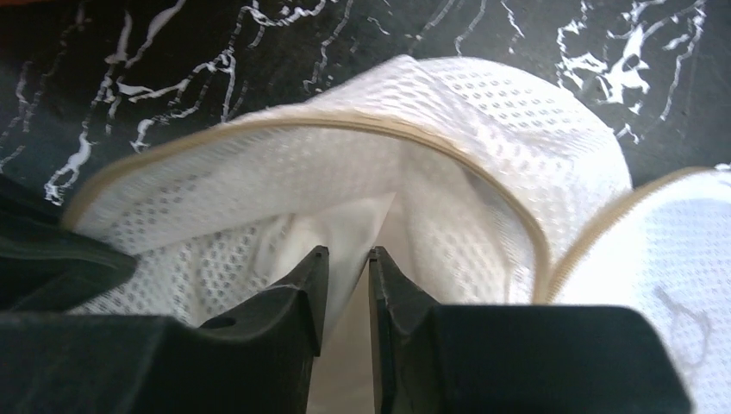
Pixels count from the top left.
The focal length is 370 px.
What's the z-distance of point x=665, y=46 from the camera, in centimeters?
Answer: 18.2
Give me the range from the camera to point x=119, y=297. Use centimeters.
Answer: 15.0
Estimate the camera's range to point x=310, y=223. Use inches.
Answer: 6.4
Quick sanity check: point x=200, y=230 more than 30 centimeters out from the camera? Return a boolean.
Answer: false
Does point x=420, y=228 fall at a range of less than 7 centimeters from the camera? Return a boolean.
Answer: false
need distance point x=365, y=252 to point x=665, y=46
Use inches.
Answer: 7.0
